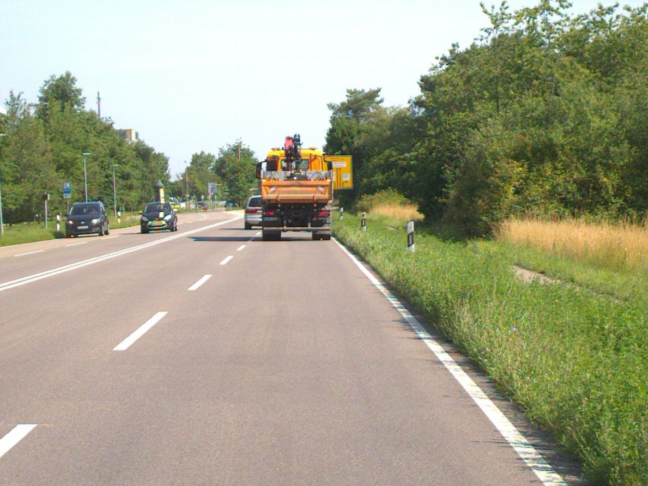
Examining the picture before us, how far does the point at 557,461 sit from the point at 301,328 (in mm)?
10502

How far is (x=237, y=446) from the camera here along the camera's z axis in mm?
11372

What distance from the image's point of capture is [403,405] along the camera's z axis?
13722 mm

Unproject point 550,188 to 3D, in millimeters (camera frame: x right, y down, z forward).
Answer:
(6821, -1639, 56254)

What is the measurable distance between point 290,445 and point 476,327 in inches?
294

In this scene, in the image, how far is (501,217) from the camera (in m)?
57.0

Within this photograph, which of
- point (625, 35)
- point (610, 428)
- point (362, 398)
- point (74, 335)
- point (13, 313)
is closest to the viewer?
point (610, 428)

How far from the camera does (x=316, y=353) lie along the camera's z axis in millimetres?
18045

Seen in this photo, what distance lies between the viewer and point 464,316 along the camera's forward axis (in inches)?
791

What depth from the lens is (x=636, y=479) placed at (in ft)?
30.6

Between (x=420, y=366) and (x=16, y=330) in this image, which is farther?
(x=16, y=330)

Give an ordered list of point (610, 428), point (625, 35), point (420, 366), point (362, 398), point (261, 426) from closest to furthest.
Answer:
point (610, 428), point (261, 426), point (362, 398), point (420, 366), point (625, 35)

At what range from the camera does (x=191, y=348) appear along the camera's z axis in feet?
61.1

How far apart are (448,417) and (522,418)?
0.53 meters

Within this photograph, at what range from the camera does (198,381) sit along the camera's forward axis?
1539cm

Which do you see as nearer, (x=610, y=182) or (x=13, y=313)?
(x=13, y=313)

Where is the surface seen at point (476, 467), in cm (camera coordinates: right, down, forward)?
(87, 127, 1066)

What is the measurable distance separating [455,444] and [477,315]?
757cm

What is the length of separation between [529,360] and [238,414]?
2522 mm

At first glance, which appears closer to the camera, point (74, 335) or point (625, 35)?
point (74, 335)

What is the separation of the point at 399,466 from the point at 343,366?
6176 millimetres

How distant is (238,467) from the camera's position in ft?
34.7

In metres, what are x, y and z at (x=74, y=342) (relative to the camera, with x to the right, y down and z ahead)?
(-2.56, 1.01, 19.20)
